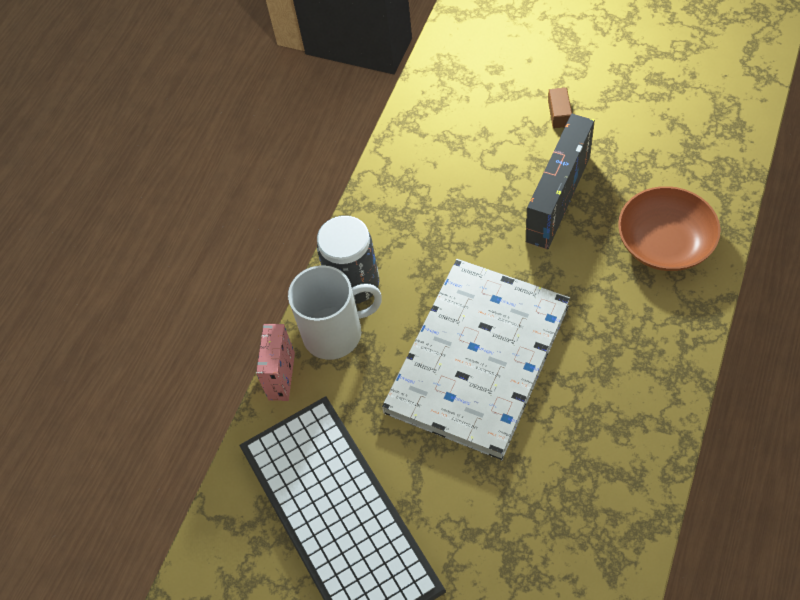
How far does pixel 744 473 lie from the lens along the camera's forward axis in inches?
80.47

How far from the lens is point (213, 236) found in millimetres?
2448

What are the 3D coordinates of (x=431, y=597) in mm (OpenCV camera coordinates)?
(37, 352, 1199)

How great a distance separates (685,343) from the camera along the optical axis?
4.438 feet

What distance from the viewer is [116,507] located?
2118 millimetres

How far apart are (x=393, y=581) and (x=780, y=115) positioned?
0.906 m

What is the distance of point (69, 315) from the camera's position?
7.769ft

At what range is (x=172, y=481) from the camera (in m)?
2.137

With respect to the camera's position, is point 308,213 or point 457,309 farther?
point 308,213

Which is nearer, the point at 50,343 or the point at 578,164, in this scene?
the point at 578,164

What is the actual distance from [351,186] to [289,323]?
0.246 m

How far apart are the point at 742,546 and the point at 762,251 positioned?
0.693 metres

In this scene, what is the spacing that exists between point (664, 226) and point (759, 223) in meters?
1.005

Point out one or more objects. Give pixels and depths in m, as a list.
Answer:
- box [275, 362]: 1.295 m
- jar [349, 252]: 1.326 m

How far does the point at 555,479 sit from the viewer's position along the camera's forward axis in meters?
1.273

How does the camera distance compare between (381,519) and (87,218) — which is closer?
(381,519)

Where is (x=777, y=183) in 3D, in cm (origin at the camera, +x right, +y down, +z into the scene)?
(89.0, -27.5, 239.0)

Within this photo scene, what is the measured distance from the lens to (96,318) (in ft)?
7.735
